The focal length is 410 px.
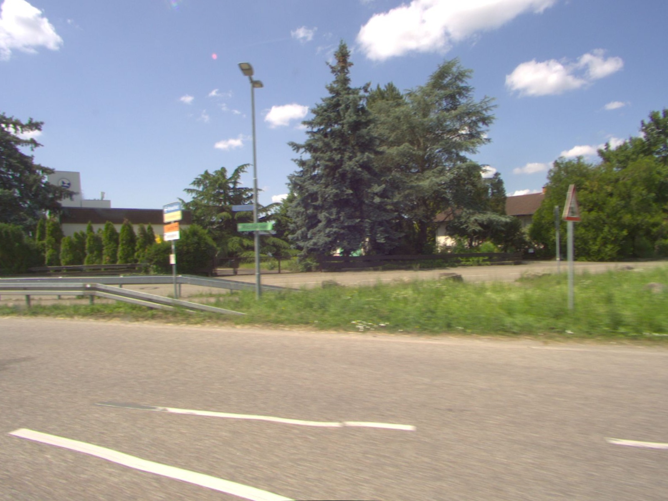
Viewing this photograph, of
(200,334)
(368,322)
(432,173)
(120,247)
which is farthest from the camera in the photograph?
(432,173)

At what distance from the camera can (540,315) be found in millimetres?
8482

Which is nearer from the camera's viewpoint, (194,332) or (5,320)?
(194,332)

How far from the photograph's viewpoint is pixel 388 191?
27.1 meters

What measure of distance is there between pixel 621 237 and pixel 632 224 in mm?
1478

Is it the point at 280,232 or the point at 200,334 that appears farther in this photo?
the point at 280,232

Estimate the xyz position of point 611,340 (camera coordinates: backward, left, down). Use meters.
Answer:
(-7.20, -4.88, 1.51)

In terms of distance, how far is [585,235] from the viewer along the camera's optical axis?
34.6 meters

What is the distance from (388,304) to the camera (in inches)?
366

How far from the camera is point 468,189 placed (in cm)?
3821

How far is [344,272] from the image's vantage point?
25.4 metres

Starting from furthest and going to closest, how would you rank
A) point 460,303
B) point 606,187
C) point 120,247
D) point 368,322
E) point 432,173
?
point 606,187 > point 432,173 > point 120,247 > point 460,303 > point 368,322

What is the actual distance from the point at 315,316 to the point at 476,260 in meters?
22.4

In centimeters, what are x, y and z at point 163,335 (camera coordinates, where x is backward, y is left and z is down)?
(-796, 333, 159)

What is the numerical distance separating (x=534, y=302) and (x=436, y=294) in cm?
211

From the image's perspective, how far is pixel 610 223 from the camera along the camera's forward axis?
110 ft

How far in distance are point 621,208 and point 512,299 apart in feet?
105

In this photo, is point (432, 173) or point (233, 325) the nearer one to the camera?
point (233, 325)

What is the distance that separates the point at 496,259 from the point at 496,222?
105 inches

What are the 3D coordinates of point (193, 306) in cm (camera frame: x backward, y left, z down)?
(-990, 341, 131)

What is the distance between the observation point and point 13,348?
6887 mm

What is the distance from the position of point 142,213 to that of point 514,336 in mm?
29412

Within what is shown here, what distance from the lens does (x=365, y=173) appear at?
86.8ft
